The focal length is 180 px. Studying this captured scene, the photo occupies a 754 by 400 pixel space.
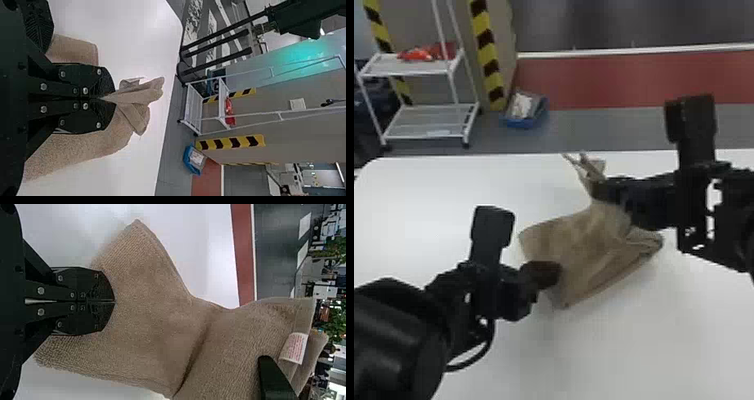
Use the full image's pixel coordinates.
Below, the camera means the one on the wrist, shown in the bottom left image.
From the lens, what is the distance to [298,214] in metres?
4.801

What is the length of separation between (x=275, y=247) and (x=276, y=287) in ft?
3.044

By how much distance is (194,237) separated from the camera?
0.320m

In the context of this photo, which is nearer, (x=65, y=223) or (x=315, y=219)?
(x=65, y=223)

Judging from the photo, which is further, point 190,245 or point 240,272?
point 240,272

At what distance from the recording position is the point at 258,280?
3043mm

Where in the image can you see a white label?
(294, 348)

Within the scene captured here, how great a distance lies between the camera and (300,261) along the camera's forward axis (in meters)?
5.893

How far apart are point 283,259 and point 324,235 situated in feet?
16.015

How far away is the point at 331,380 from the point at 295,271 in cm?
613.1

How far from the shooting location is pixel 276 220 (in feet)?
11.235

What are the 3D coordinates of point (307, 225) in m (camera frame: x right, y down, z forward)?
(4.529, -2.554, 5.904)

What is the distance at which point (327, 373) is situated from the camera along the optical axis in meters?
8.103

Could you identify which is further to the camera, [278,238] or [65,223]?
[278,238]

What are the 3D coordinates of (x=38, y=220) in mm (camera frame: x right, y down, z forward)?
(-126, -75, 164)

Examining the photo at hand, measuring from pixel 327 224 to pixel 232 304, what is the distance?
9.338 m

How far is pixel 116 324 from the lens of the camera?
0.736 ft

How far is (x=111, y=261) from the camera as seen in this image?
0.210 meters
